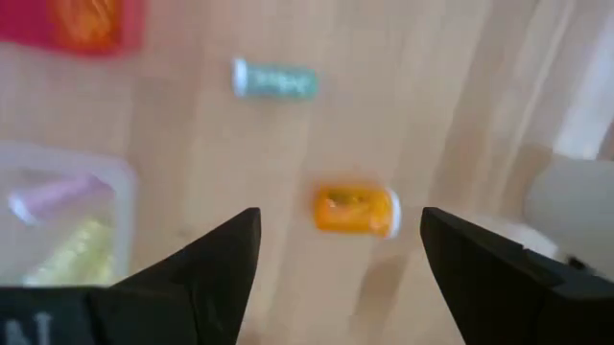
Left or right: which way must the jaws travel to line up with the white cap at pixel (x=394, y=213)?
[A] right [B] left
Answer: A
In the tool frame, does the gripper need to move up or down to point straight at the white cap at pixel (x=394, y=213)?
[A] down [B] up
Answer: A
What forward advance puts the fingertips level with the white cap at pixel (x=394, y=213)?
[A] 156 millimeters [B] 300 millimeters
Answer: A
